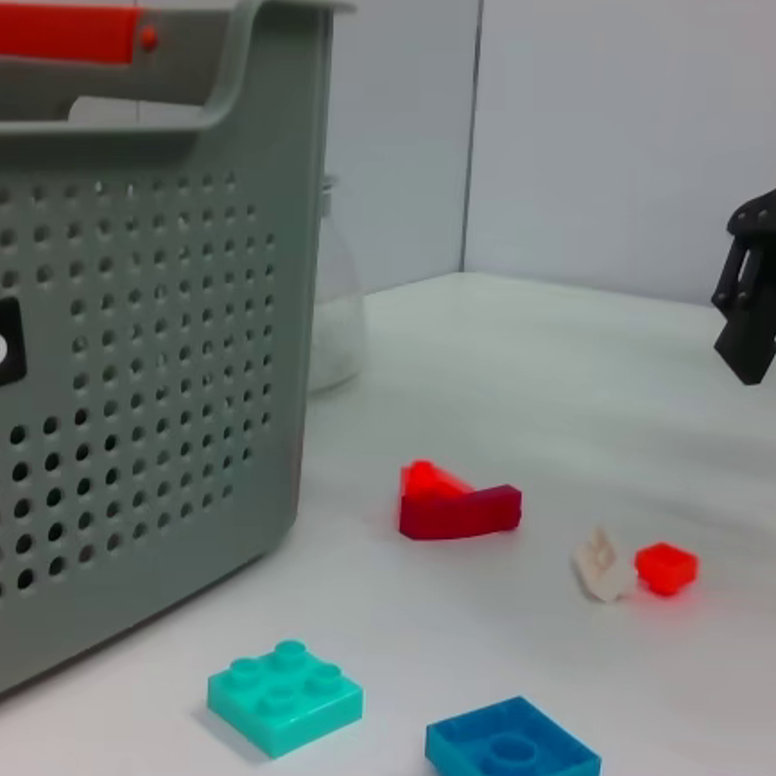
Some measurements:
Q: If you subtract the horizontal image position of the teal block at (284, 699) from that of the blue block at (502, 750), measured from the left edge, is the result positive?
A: Yes
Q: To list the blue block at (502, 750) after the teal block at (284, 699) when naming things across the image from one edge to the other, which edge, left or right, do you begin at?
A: Left
